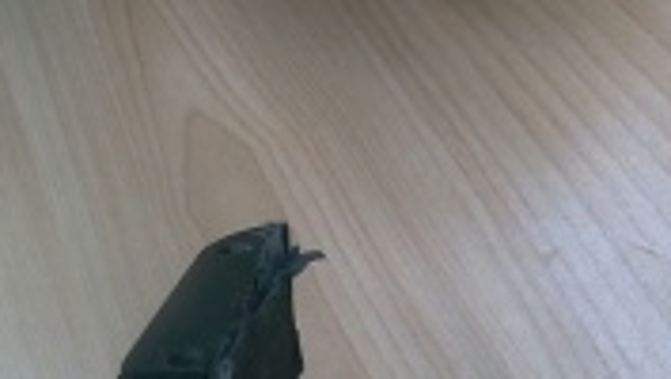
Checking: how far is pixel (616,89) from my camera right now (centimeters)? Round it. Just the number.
21

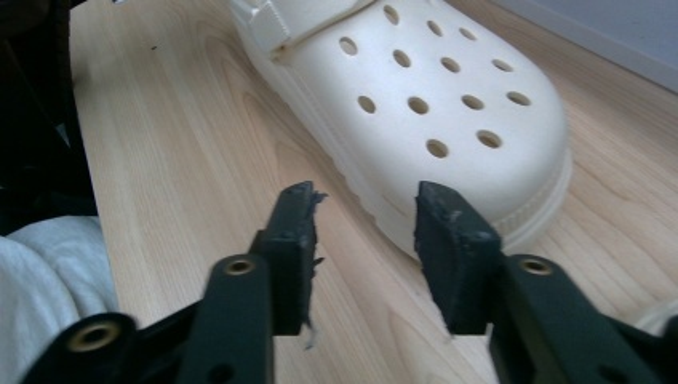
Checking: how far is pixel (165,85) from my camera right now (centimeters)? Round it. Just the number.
28

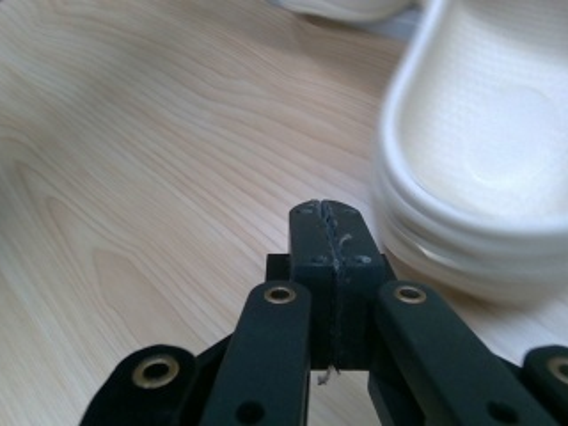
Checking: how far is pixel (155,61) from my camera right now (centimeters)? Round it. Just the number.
27

